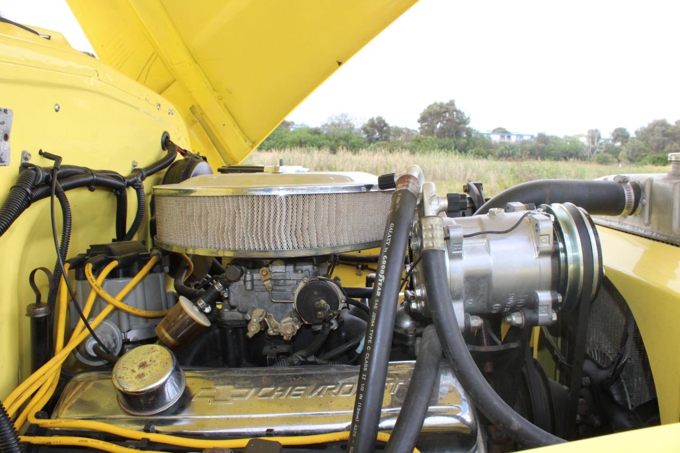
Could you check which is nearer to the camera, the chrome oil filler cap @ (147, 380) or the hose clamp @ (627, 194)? The chrome oil filler cap.
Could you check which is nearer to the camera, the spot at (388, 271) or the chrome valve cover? The spot at (388, 271).
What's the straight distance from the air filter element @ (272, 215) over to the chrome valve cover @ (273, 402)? 22.8 centimetres.
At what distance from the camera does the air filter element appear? 72.1 centimetres.
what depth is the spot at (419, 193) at 64.9 centimetres.
